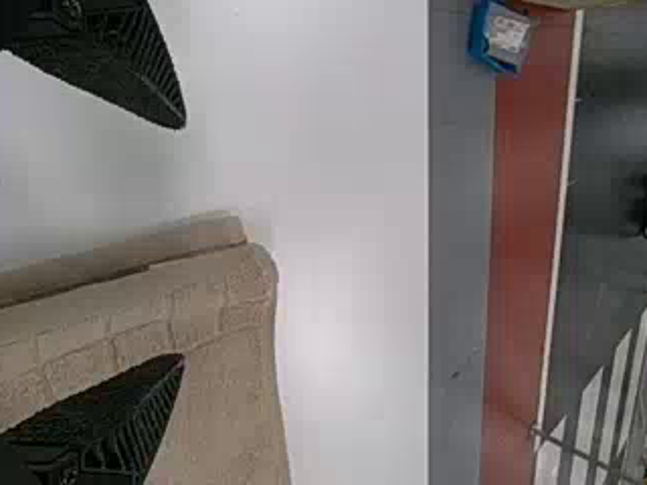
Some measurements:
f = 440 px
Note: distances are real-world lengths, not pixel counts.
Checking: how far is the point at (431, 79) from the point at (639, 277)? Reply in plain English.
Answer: Around 14.6 ft.
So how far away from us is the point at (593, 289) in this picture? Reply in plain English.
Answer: It's about 11.5 ft away.
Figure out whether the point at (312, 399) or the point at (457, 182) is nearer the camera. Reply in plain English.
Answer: The point at (312, 399) is in front.
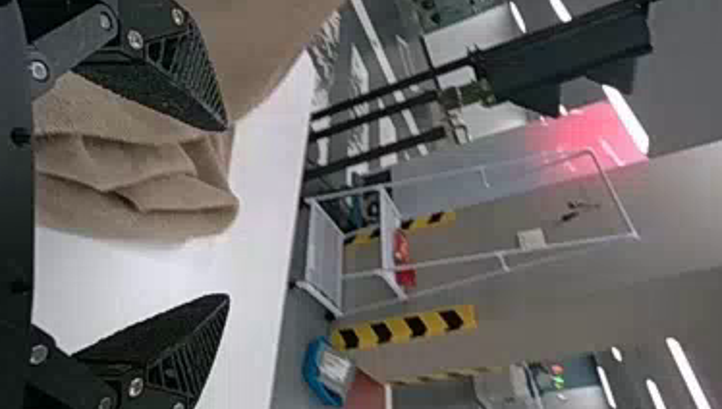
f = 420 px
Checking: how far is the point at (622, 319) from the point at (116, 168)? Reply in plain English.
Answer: Around 7.7 ft.
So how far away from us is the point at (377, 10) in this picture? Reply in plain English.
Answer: It's about 19.9 ft away.
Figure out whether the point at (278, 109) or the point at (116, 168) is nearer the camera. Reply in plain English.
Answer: The point at (116, 168) is in front.
